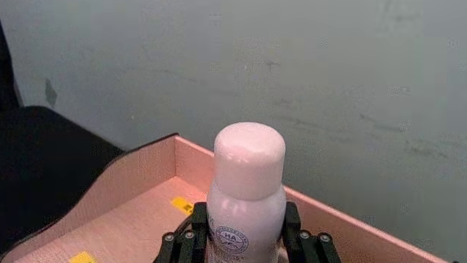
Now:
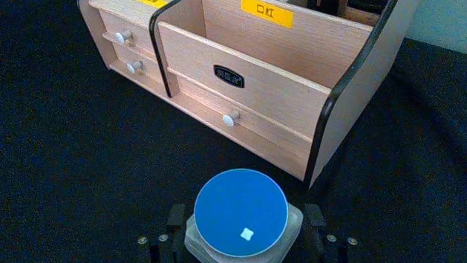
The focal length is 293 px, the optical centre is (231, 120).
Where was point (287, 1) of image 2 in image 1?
out of view
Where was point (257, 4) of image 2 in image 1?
out of view
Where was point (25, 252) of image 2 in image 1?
out of view
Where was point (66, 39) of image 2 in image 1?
out of view
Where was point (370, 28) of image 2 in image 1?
out of view
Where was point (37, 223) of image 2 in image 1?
out of view
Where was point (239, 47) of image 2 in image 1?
out of view
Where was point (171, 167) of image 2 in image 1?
out of view
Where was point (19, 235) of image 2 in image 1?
out of view
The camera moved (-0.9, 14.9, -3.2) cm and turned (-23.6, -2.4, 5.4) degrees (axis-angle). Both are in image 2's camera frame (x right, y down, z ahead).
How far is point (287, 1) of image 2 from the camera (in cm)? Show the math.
Same point in image 1: out of view, so can't triangulate
Estimated depth ≈ 24.2 cm
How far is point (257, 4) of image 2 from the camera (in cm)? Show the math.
Same point in image 1: out of view, so can't triangulate
Estimated depth ≈ 23.9 cm
